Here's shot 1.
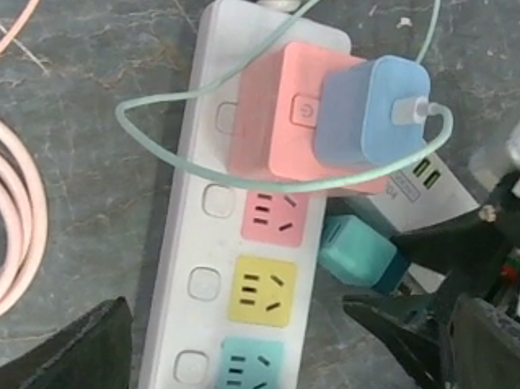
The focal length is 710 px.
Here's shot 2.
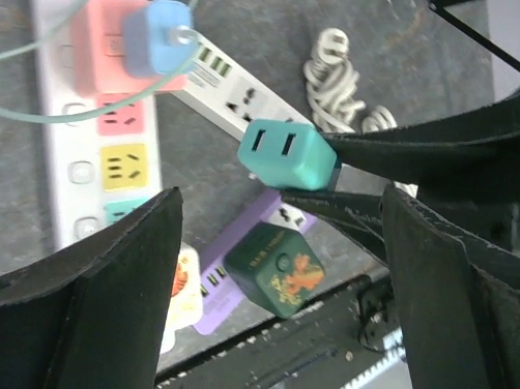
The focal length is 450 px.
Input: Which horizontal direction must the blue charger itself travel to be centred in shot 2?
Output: Right.
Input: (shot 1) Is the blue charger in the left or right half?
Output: Right.
